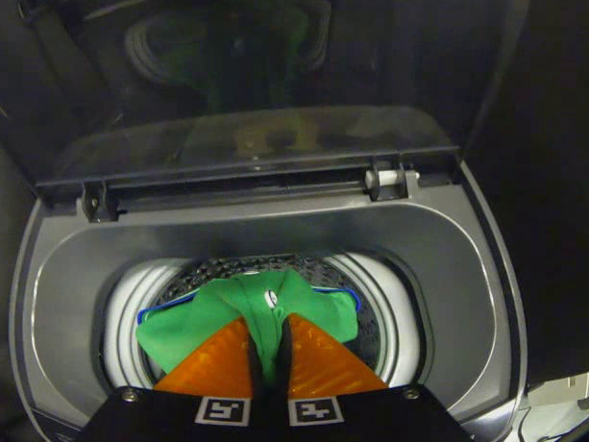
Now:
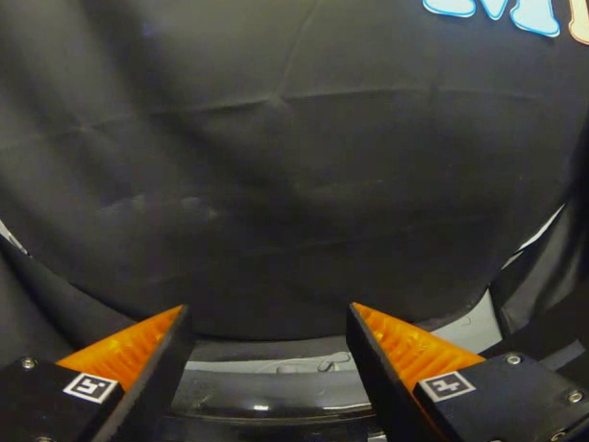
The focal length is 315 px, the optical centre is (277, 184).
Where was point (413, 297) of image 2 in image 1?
hidden
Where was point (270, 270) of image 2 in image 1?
hidden
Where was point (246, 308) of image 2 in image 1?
hidden
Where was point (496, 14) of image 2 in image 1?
out of view
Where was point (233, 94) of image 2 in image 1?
out of view
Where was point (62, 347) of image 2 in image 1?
hidden
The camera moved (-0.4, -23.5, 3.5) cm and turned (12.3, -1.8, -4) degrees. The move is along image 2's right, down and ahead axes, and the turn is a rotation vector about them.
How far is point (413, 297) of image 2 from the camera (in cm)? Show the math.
Same point in image 1: hidden, so can't triangulate
Estimated depth ≈ 89.9 cm
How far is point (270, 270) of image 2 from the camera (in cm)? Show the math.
Same point in image 1: hidden, so can't triangulate
Estimated depth ≈ 72.4 cm
